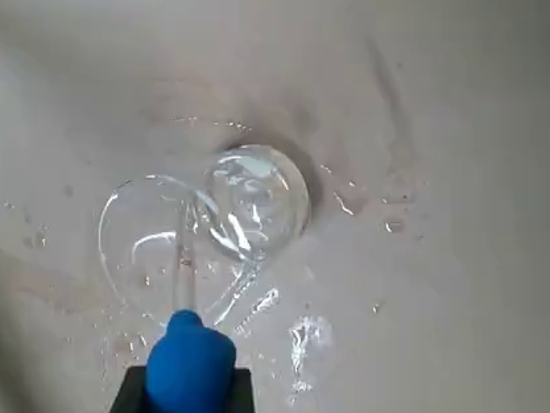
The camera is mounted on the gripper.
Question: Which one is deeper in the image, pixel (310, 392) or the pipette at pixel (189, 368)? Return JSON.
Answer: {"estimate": "pixel (310, 392)"}

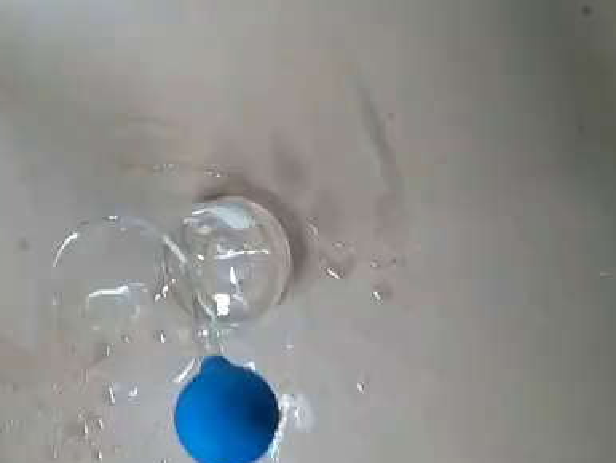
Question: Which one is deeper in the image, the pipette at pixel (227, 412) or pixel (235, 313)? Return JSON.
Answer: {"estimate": "pixel (235, 313)"}

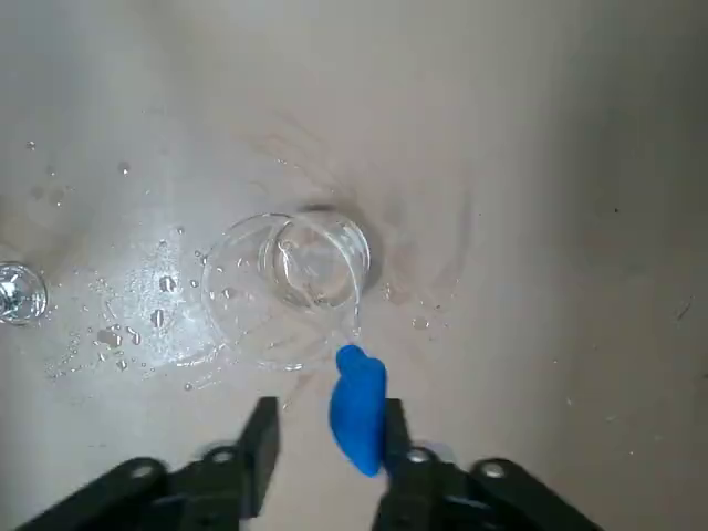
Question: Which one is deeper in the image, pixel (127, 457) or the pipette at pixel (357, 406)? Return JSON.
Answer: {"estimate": "pixel (127, 457)"}

